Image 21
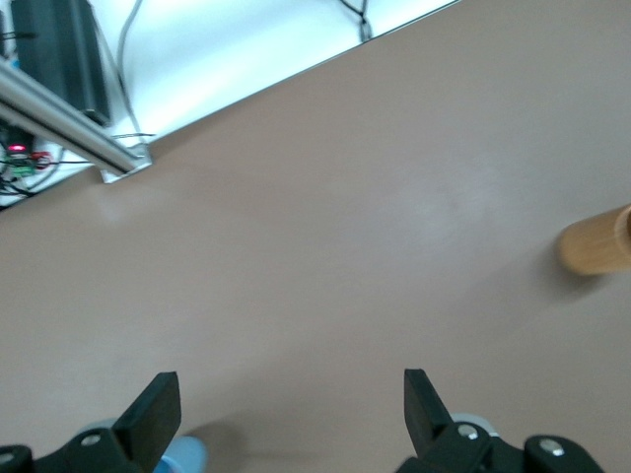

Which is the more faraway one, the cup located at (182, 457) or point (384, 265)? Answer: Point (384, 265).
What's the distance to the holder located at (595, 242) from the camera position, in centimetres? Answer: 48.9 centimetres.
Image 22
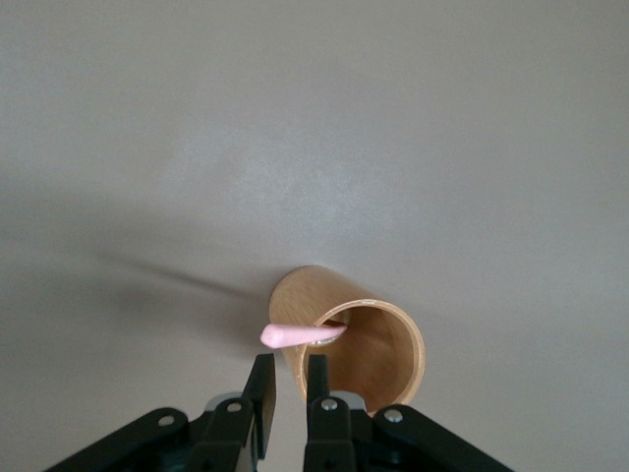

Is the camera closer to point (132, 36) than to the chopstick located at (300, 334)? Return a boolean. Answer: False
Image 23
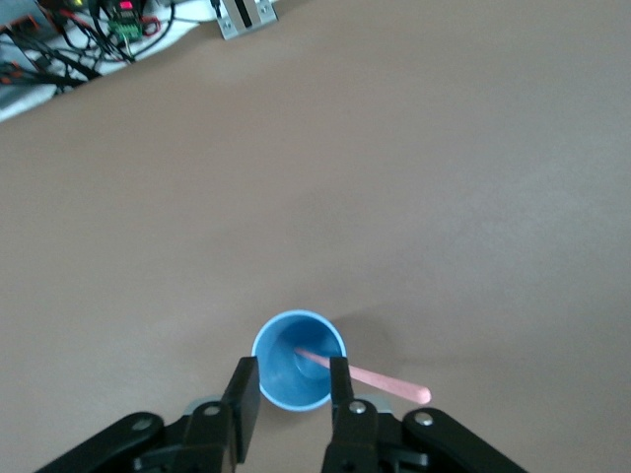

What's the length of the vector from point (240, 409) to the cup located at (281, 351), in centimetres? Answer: 26.0 centimetres.
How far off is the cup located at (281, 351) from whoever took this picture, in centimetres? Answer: 37.8 centimetres.
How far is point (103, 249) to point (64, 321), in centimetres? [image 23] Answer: 9.6 centimetres.
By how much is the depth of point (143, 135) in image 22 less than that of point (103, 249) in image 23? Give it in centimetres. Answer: 18.6 centimetres.
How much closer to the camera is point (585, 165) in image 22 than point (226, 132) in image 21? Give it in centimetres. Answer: 23.5 centimetres.
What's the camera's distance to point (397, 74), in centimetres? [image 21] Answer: 61.2 centimetres.
